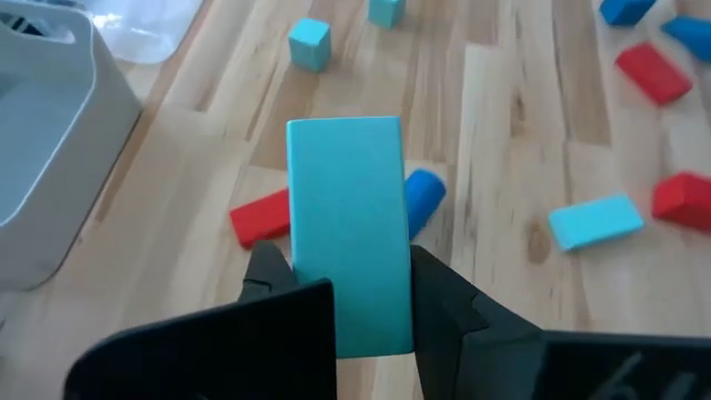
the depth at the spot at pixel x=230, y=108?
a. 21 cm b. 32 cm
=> b. 32 cm
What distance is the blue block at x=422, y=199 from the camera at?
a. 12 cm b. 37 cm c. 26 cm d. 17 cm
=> c. 26 cm
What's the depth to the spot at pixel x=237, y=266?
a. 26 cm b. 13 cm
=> a. 26 cm
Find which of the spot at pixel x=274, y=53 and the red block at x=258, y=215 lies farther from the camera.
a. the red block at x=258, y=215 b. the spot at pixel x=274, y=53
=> b. the spot at pixel x=274, y=53
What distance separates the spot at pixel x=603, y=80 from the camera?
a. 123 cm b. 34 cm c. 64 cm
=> b. 34 cm
